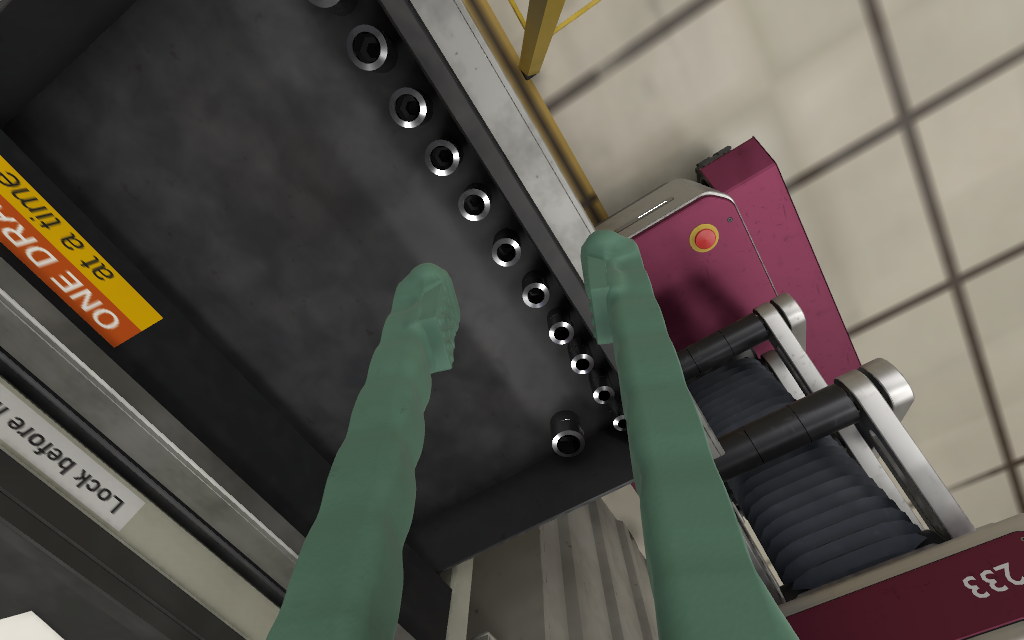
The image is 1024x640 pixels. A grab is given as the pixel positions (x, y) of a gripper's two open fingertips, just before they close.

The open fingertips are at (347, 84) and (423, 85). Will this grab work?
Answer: No

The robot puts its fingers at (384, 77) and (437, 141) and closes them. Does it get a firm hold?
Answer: No

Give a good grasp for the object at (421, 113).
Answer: [[412, 73], [417, 139]]

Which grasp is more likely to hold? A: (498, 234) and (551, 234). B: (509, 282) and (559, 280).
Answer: B

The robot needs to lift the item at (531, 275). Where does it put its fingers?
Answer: [[511, 286], [558, 281]]

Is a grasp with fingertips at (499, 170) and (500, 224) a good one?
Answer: No

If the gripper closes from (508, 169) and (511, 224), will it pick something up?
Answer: No

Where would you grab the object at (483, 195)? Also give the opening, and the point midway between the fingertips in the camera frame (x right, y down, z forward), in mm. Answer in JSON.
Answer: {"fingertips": [[451, 187], [499, 209]], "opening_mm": 48, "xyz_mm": [-33, -112, 457]}

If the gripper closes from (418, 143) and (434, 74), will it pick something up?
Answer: No

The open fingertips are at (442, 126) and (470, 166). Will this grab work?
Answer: Yes

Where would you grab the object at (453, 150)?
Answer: [[437, 185], [456, 121]]

